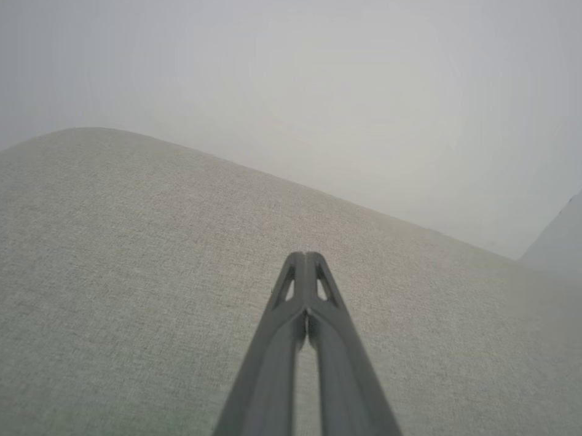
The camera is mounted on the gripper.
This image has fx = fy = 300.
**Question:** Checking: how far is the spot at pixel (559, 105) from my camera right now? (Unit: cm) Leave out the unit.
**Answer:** 56.3

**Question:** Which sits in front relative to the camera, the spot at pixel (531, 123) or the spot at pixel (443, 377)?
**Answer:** spot at pixel (443, 377)

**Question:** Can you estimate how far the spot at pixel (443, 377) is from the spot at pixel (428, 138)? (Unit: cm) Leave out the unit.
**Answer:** 51.6

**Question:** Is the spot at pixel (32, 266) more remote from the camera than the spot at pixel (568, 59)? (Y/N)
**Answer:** N

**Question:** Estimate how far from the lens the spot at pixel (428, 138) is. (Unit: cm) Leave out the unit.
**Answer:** 62.9

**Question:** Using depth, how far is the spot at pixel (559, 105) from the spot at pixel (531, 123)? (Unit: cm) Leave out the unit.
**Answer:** 5.9

